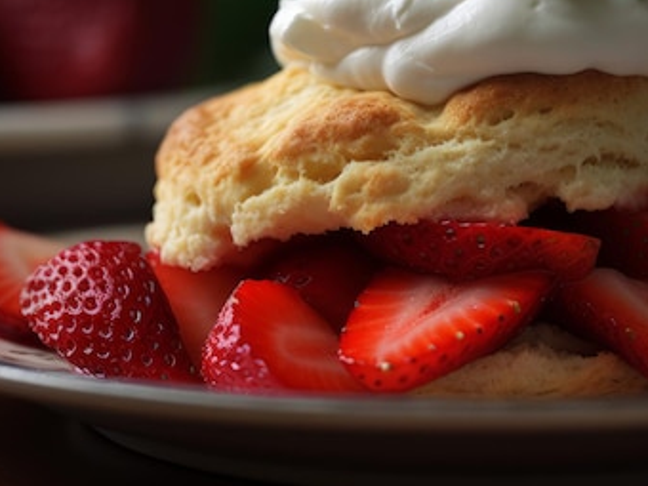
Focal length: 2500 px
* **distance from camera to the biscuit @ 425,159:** 322 mm
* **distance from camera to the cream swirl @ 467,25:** 327 mm
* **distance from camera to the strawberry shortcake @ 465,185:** 320 mm
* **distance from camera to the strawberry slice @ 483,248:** 315 mm
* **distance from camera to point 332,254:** 332 mm
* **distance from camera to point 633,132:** 333 mm
